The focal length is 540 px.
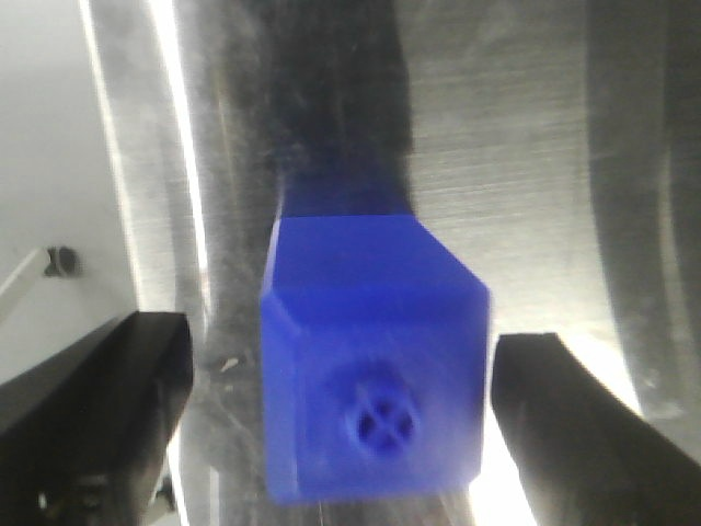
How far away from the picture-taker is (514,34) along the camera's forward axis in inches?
6.10

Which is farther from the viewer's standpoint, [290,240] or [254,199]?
[254,199]

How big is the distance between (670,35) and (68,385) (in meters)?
0.18

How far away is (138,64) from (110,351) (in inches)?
3.59

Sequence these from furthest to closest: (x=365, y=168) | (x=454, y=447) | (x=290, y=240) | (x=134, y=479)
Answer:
(x=365, y=168) → (x=290, y=240) → (x=454, y=447) → (x=134, y=479)

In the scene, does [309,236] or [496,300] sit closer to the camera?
[309,236]

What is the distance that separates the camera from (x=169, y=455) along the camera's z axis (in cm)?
18.9

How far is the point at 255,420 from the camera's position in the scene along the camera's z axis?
0.605ft

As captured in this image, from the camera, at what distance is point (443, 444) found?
103mm

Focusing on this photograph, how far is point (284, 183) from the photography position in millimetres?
163

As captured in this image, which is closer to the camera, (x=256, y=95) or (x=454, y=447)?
(x=454, y=447)

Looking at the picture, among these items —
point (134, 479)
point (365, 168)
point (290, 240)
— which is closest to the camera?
point (134, 479)

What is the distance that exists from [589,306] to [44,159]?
100.3 centimetres

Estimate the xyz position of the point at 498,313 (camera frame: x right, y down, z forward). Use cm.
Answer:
(5.2, 2.5, 17.7)

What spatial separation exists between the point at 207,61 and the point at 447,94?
7.0 cm

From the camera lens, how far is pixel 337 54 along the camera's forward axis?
0.15 metres

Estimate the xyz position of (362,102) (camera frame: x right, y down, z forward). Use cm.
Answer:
(0.7, -4.0, 15.9)

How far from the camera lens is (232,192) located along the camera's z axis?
0.16 m

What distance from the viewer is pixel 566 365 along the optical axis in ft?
0.33

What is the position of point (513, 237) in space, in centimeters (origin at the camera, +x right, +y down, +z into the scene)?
(5.5, 0.0, 17.1)

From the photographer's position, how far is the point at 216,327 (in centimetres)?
17.5

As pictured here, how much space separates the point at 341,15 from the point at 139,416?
11.6 cm

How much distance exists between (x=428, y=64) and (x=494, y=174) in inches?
1.53
